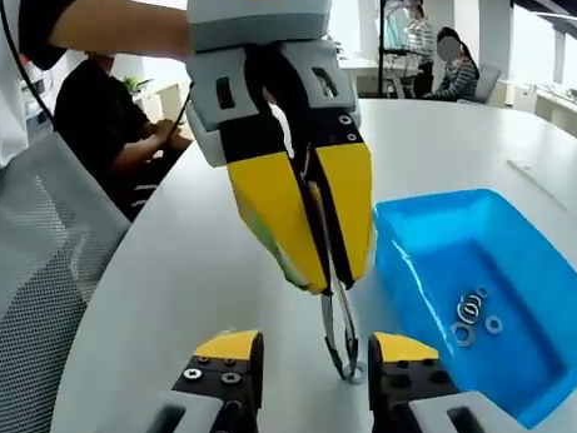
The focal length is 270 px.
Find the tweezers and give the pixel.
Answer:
[341,329]

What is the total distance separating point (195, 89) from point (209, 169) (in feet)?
0.963

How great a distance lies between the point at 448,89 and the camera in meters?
1.662

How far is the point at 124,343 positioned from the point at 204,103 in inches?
7.06

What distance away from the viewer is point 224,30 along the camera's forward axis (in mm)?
108

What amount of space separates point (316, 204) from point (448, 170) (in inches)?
12.32

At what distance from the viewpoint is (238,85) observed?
10.7 cm

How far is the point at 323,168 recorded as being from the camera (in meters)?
0.090

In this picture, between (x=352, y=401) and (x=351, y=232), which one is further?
(x=352, y=401)

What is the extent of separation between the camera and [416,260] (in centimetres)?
19.2

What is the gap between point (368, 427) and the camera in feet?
0.336

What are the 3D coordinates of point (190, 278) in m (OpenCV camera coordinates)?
(-0.084, 0.052, 0.210)

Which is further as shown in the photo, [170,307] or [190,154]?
[190,154]

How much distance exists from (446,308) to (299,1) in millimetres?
209

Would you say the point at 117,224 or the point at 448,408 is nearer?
the point at 448,408

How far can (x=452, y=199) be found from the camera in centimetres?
17.8

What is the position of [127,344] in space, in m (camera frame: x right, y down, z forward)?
(-0.126, 0.096, 0.156)

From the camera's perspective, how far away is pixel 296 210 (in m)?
0.082
